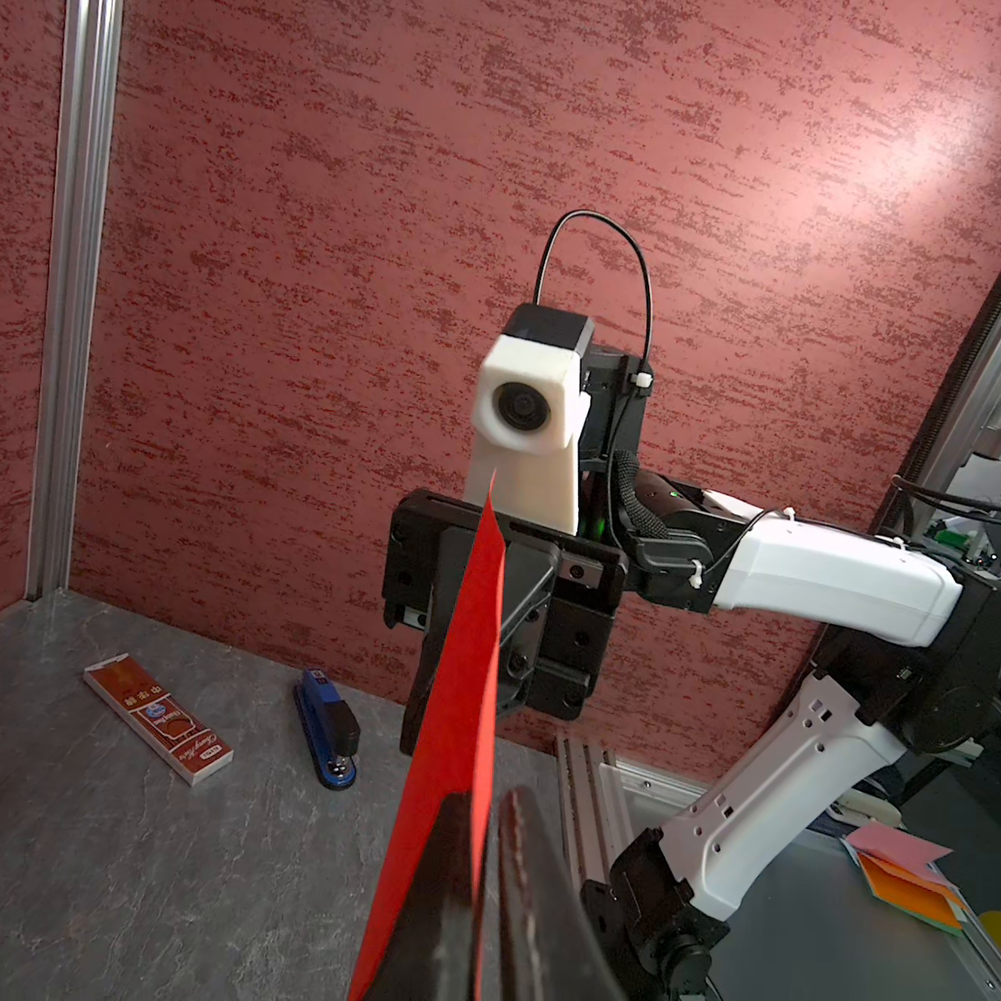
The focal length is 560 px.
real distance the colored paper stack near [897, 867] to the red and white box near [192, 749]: 901mm
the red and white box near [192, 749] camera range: 585mm
